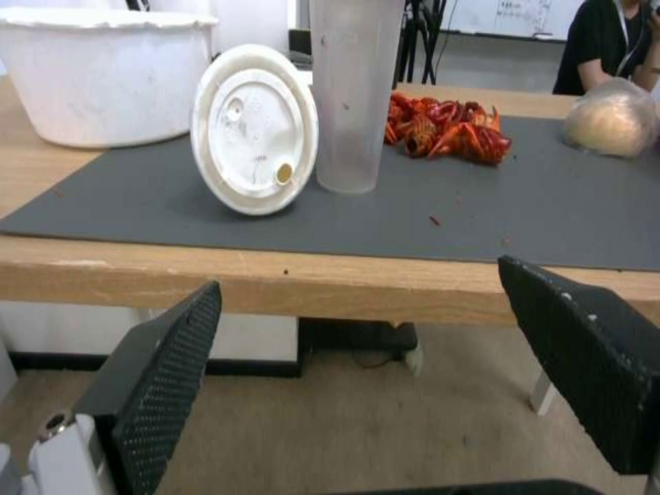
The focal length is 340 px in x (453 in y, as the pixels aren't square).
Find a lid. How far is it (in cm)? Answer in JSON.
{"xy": [254, 129], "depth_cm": 22.7}
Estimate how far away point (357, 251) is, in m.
0.226
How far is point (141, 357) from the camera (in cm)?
7.9
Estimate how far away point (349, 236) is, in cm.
24.0
